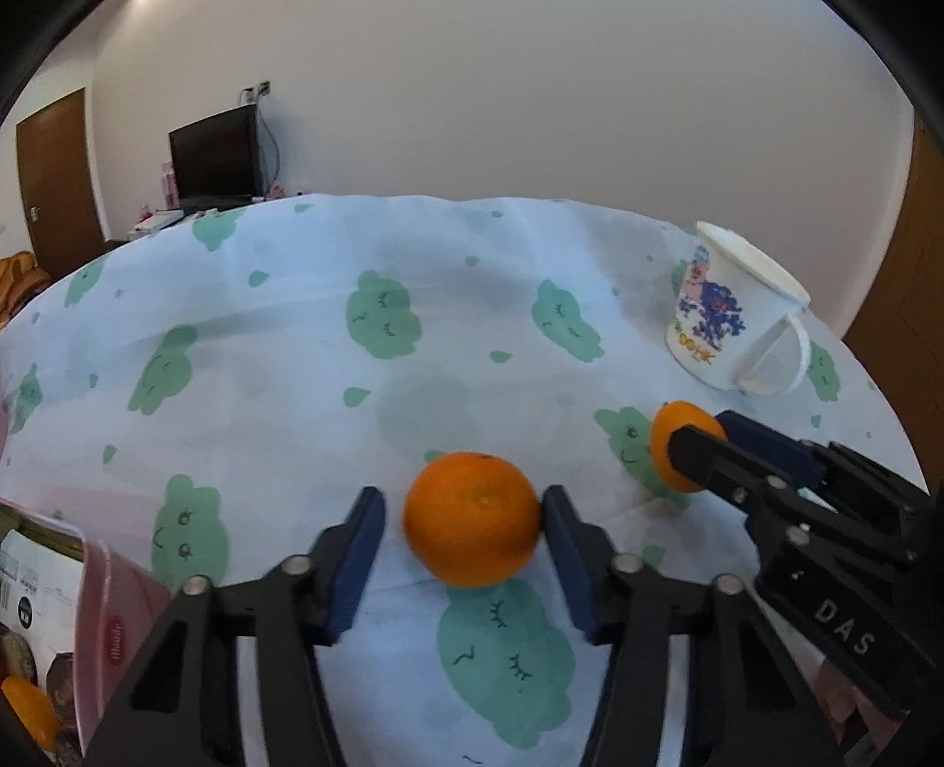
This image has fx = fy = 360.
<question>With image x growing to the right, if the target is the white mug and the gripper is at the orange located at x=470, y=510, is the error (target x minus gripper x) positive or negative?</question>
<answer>positive</answer>
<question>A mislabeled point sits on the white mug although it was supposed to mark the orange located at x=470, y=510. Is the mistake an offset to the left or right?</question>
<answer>right</answer>
